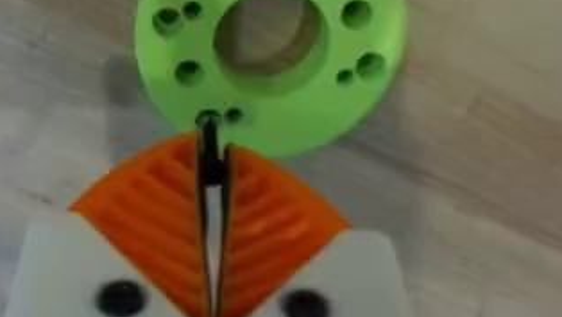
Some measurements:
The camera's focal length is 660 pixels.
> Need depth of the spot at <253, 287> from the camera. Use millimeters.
Depth: 155mm.
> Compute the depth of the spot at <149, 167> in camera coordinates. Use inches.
It's roughly 6.9in from the lens.
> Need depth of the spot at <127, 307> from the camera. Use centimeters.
It's 14.7cm away.
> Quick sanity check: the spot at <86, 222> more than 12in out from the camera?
no
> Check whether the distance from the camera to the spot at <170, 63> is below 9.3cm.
no
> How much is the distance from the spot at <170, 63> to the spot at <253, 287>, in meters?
About 0.087m apart.
